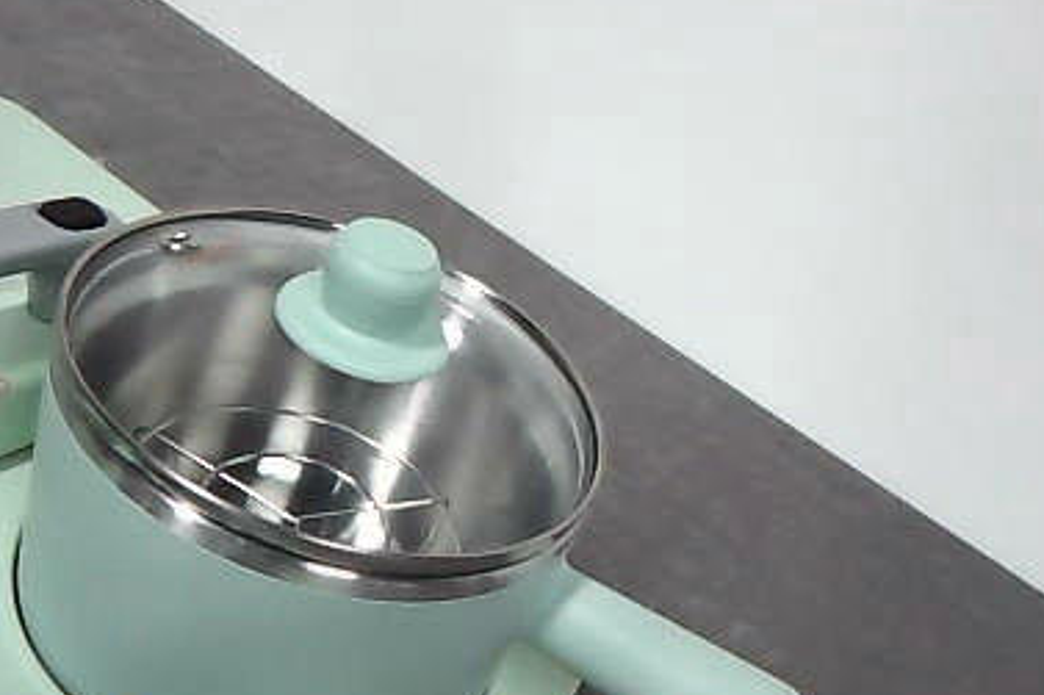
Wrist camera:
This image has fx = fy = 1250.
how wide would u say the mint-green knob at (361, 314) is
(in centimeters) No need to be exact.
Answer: Approx. 4 centimeters.
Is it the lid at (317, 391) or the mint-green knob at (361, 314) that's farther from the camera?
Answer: The lid.
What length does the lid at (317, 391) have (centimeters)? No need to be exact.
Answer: Approx. 15 centimeters.
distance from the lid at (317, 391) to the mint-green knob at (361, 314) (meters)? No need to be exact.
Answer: Approx. 0.07 meters.
